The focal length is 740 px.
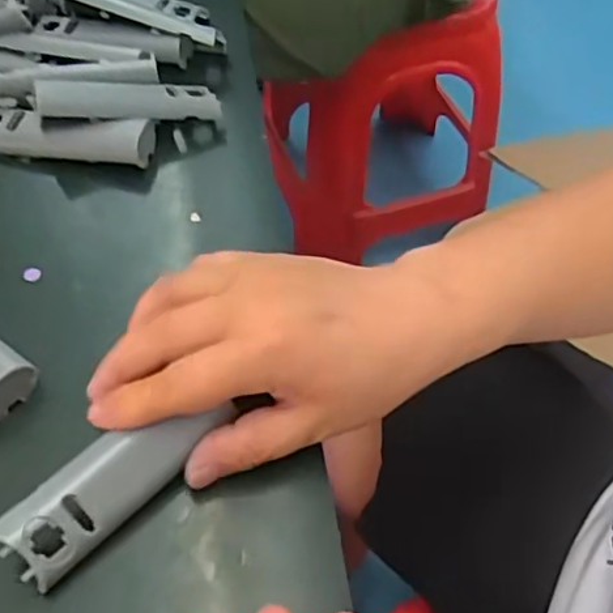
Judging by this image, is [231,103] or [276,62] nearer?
[231,103]

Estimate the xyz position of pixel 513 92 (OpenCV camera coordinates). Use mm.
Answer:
(386, -397, 1336)

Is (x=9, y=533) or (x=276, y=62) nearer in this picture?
(x=9, y=533)

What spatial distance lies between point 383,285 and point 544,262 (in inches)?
3.65

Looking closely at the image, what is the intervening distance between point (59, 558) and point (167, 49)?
336 millimetres

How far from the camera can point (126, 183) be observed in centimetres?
45.1

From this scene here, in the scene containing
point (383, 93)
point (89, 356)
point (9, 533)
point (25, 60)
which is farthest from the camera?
point (383, 93)

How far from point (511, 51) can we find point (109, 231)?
3.389ft

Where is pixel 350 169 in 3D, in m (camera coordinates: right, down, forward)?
(0.085, -0.248, 1.329)

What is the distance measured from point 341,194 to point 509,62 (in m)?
0.38

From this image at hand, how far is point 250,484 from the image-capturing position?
1.052 ft

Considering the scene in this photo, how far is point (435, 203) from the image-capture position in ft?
4.35

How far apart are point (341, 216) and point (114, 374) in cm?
102.5

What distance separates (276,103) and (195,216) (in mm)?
1131

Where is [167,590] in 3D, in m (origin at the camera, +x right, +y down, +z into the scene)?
(-0.054, 0.114, 0.302)

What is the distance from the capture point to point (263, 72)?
978mm

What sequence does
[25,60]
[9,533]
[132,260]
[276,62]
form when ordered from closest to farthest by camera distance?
[9,533]
[132,260]
[25,60]
[276,62]

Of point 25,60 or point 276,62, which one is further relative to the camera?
point 276,62

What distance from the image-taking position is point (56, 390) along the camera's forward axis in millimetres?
359

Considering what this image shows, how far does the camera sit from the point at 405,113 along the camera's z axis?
153.4 centimetres

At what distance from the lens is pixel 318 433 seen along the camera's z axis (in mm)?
317

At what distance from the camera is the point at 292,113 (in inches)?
60.14

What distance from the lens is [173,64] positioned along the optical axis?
1.648 feet
